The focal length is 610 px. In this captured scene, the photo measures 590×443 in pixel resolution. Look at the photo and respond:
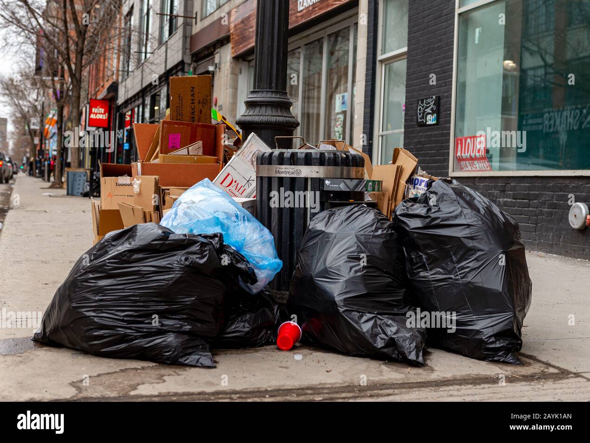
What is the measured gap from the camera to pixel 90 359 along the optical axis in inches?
121

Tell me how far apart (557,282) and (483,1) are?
13.3 ft

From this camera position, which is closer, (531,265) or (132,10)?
(531,265)

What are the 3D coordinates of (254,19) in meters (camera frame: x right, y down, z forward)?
(-0.88, -4.36, 13.15)

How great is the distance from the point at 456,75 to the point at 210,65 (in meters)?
10.5

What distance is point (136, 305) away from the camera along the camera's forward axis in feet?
10.0

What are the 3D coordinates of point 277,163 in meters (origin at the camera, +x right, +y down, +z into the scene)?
(-0.11, -0.36, 3.82)

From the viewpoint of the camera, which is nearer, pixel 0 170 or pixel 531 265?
pixel 531 265

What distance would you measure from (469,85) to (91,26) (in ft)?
58.8

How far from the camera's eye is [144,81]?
25.1 m

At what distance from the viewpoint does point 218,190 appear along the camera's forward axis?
3834mm

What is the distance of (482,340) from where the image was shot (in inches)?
127

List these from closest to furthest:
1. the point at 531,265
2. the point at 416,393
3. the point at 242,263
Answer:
the point at 416,393 → the point at 242,263 → the point at 531,265

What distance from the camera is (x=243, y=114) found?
15.8 ft

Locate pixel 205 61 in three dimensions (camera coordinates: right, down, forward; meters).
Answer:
(-2.61, -4.63, 17.69)

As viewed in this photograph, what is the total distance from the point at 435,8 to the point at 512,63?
1742 mm

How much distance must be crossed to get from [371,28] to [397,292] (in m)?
7.44

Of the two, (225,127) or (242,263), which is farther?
(225,127)

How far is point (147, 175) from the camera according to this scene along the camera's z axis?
182 inches

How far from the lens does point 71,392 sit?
260 cm

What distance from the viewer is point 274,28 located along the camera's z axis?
4621 millimetres

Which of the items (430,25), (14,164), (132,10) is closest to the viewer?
(430,25)

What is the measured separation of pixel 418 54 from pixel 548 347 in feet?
20.2
